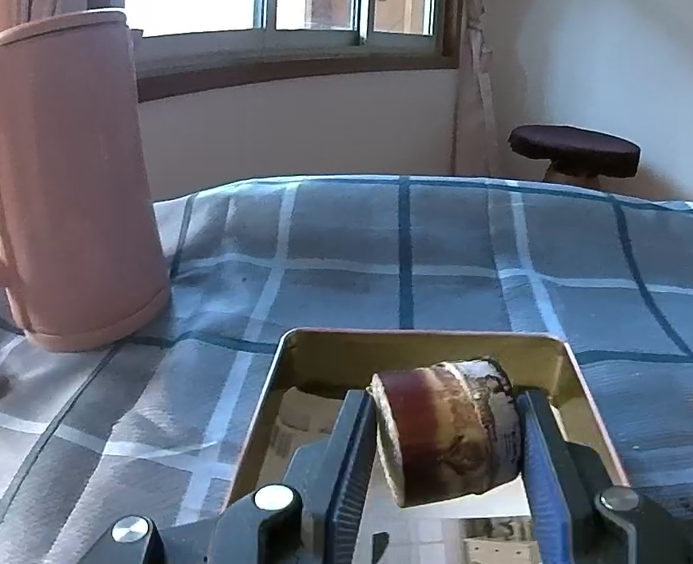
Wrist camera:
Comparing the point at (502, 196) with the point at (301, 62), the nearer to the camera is the point at (502, 196).
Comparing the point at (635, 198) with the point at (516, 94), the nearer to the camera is the point at (635, 198).
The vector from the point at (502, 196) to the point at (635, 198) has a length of 14.6 cm.
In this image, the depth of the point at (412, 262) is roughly 39.8 cm.
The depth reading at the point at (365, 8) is 169.1 cm.
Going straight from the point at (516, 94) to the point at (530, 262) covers 241.1 cm.
